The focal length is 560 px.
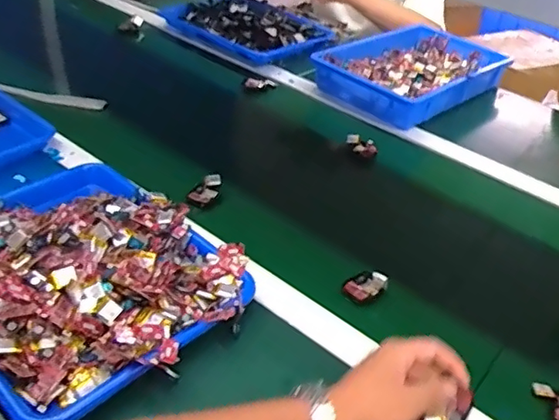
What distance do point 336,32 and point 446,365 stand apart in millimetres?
896

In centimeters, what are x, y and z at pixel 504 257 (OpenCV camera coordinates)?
(33.0, 6.9, 79.2)

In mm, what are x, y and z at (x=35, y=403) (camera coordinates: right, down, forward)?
(-204, 164, 509)

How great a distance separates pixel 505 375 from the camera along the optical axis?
0.560 meters

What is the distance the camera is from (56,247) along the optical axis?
585mm

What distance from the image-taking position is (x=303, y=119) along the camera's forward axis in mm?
1176

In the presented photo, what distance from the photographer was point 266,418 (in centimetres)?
41.9

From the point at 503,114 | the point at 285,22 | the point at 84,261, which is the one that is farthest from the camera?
the point at 285,22

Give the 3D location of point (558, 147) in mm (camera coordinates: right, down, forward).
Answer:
(484, -109, 924)

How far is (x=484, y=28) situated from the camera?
2633mm

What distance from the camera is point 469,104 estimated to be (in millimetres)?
1042

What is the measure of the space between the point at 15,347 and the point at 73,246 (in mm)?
104

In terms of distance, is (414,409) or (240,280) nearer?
(414,409)

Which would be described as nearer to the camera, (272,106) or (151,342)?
(151,342)

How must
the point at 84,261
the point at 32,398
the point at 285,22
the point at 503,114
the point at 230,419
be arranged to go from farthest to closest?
the point at 285,22, the point at 503,114, the point at 84,261, the point at 32,398, the point at 230,419

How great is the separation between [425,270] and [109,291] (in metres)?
0.437

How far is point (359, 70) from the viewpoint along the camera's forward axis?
104.8 centimetres

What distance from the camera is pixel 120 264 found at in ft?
1.904

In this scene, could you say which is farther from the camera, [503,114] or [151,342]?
[503,114]

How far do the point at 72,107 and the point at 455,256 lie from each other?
2.196 feet

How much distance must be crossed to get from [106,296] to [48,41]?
1140mm

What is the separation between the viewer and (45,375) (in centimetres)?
52.3

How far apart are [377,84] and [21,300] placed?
679mm
